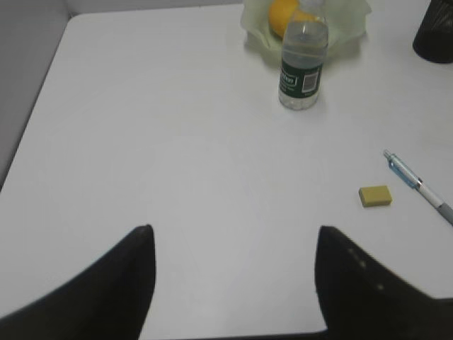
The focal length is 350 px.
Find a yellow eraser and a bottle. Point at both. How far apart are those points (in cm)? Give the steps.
Yellow eraser: at (373, 196), depth ≈ 41.5 cm
Bottle: at (304, 49), depth ≈ 44.0 cm
Gap across the image ≈ 19.7 cm
Depth gap = 44.0 − 41.5 = 2.5 cm
Distance = √(gap across the image² + depth gap²) = √(19.7² + 2.5²) = 19.9 cm
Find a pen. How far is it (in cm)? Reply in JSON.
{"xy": [397, 166], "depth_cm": 44.3}
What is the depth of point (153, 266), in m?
0.12
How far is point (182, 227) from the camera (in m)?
0.42
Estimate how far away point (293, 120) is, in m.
0.51
